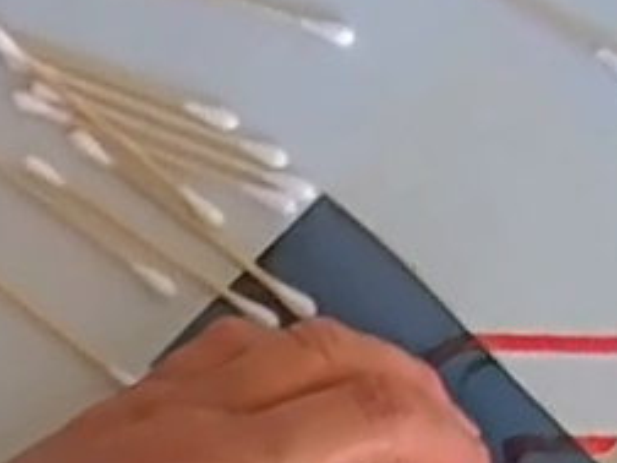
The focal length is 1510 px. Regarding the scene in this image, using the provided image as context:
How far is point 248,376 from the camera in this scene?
316 millimetres

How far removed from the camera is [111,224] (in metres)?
0.360

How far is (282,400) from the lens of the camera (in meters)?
0.311

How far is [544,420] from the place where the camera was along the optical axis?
351 millimetres

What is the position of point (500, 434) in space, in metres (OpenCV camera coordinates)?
(0.045, 0.047, 0.349)

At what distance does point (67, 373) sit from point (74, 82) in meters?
0.070

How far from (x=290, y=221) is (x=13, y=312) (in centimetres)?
6.8

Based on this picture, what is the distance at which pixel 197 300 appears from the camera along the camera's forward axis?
14.04 inches

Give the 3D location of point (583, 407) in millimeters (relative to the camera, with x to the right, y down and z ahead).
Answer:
(64, 41, 351)

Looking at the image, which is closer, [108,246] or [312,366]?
[312,366]

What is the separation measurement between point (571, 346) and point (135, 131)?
0.379 ft

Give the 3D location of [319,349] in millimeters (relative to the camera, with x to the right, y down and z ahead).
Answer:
(2, 25, 317)

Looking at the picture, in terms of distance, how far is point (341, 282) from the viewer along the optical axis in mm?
359

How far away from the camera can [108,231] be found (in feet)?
1.181

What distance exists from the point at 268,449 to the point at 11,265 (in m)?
0.091

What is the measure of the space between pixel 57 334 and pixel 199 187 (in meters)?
0.048

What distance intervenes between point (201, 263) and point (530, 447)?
0.288ft

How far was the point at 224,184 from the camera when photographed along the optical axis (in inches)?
14.19

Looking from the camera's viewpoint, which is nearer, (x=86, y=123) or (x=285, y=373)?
(x=285, y=373)

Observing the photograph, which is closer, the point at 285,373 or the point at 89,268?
the point at 285,373

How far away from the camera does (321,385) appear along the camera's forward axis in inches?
12.33
